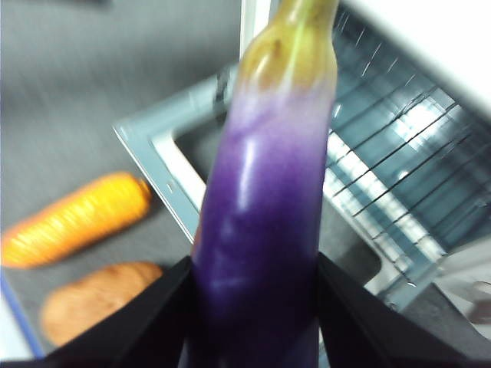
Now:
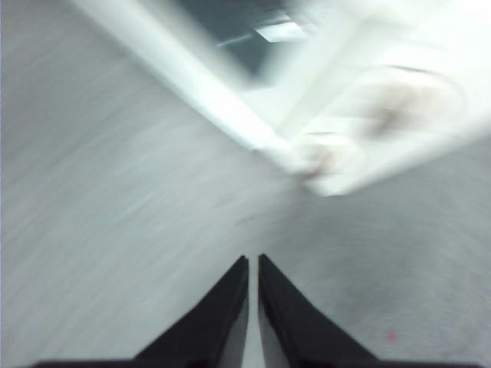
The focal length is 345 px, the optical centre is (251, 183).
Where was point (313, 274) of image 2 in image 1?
out of view
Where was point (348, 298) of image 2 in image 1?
out of view
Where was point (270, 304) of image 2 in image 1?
on the gripper
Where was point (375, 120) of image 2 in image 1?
out of view
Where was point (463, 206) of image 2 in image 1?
out of view
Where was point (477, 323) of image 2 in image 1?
out of view
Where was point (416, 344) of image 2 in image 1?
out of view
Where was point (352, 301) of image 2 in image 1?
out of view
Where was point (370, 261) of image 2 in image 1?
out of view
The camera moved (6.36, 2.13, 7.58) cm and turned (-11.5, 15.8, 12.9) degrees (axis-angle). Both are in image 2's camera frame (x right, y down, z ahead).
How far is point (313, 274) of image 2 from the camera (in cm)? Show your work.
Same point in image 1: out of view, so can't triangulate
Depth by eye ≈ 29.3 cm
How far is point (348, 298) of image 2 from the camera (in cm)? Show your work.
Same point in image 1: out of view, so can't triangulate
Depth by eye ≈ 29.5 cm
